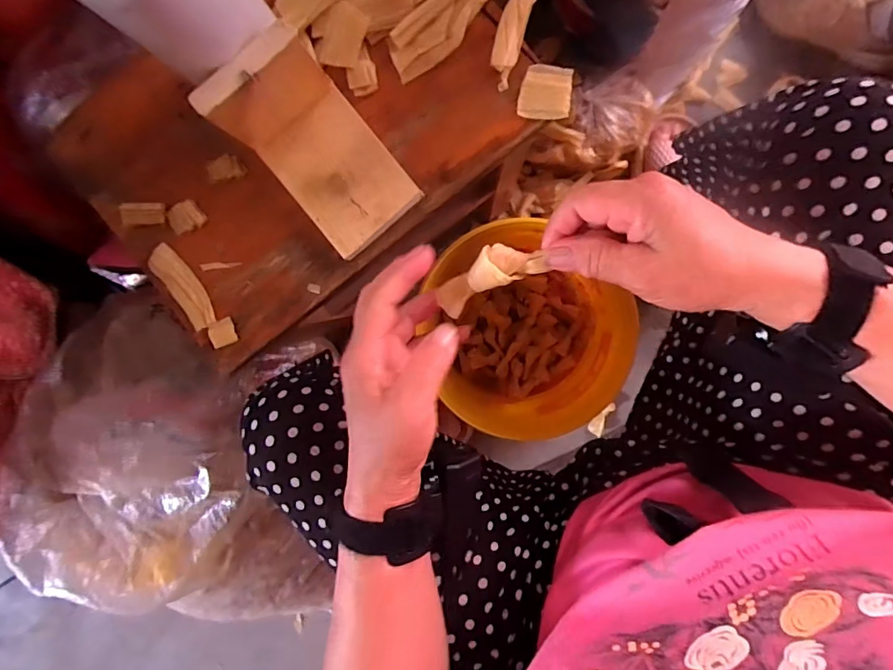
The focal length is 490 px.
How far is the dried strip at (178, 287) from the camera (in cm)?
39.0
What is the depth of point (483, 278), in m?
0.288
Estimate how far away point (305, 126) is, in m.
0.298
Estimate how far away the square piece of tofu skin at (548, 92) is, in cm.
35.6
